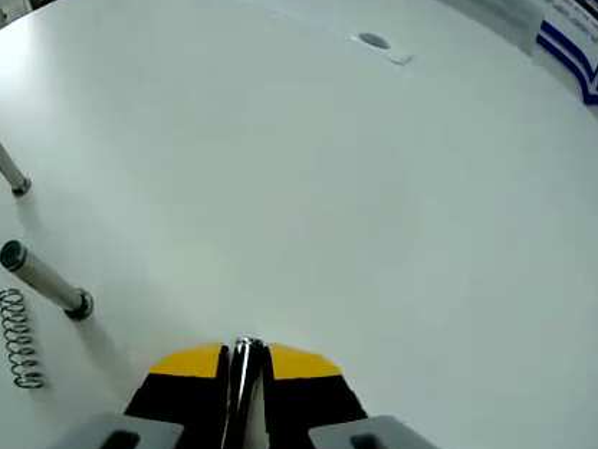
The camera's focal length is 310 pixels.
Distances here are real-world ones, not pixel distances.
distance from point x=176, y=203 to point x=45, y=170 is roughly 107 millimetres
distance from point x=5, y=341 to point x=194, y=304 is roughly 112 millimetres
distance from point x=335, y=328 to point x=305, y=56 is roughly 247 millimetres
From where the picture was taken, point x=45, y=170 is about 151 millimetres away.
Seen from the camera, point x=194, y=304 lies at a depth of 131 millimetres.
Point x=305, y=56 is at a depth of 264 millimetres.
